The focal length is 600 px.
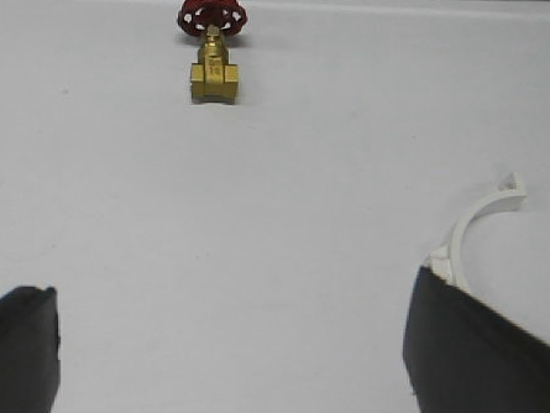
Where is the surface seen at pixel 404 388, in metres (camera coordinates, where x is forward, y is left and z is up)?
(0.354, -0.073, -0.103)

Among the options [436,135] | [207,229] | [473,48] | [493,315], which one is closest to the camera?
[493,315]

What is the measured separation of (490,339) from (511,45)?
47.3 cm

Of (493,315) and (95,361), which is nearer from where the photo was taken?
(493,315)

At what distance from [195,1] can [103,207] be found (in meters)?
0.166

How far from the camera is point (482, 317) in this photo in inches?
4.05

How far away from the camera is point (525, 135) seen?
466 millimetres

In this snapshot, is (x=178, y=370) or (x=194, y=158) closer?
(x=178, y=370)

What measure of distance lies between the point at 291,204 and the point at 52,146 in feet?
0.545

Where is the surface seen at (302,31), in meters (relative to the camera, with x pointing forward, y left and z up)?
(0.492, -0.022, 0.142)

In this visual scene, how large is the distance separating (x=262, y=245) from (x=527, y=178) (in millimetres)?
199

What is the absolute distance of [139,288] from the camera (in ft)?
1.181

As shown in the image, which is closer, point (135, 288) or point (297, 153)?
point (135, 288)

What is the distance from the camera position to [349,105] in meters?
0.459

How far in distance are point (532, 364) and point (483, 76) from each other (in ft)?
1.451

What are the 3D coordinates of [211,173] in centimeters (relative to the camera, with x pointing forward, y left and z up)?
(41.0, 4.3, 2.2)

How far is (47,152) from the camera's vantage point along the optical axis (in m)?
0.398

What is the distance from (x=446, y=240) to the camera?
0.407m

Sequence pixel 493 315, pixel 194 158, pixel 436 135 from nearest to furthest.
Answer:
1. pixel 493 315
2. pixel 194 158
3. pixel 436 135

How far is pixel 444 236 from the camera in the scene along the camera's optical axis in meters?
0.411

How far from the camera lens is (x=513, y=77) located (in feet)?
1.625

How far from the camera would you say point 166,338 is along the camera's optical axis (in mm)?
348

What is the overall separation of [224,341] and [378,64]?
25.7 cm
